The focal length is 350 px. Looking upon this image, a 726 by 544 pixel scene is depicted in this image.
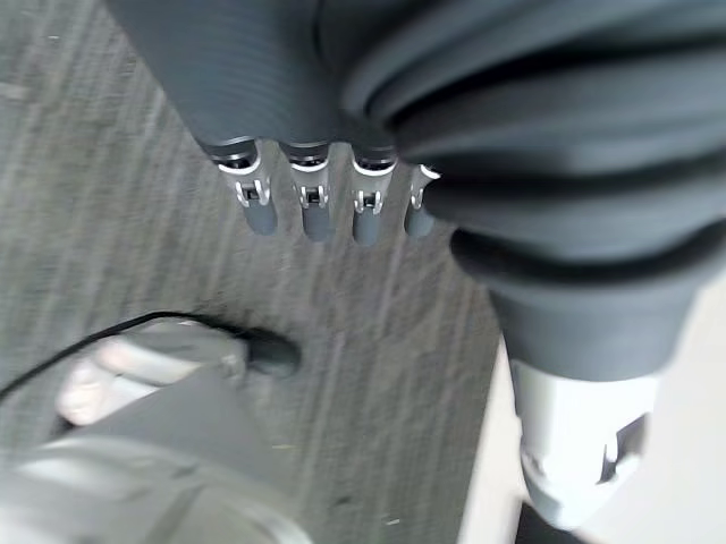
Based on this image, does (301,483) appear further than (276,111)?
Yes

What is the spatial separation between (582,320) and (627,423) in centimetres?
3.6

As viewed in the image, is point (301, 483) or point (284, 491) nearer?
point (284, 491)

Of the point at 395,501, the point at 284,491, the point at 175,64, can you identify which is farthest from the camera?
the point at 395,501

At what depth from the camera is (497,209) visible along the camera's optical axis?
0.055 m

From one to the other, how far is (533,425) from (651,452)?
1.510 feet

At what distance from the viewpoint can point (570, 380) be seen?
2.43 inches

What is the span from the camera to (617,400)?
0.200 feet

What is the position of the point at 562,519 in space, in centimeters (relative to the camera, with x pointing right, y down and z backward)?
(5.3, 6.3, -9.6)

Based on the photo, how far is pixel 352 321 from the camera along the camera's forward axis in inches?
24.80

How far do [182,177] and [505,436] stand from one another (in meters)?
0.707

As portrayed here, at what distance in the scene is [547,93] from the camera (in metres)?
0.042

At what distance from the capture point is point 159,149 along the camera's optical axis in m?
0.564

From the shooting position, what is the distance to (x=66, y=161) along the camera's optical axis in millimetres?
530

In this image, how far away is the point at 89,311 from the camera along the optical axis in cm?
52.8

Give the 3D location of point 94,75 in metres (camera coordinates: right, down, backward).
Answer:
(-0.427, -0.336, -0.545)

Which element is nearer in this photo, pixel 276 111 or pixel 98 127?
pixel 276 111

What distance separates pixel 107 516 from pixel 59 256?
20.46 inches

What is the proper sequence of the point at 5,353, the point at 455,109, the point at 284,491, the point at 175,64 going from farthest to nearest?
the point at 5,353 > the point at 284,491 > the point at 175,64 > the point at 455,109

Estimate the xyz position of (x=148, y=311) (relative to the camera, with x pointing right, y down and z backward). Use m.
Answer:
(-0.344, 0.032, -0.549)

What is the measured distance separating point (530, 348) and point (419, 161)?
0.128 ft

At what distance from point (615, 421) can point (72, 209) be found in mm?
692

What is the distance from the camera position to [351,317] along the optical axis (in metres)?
0.630
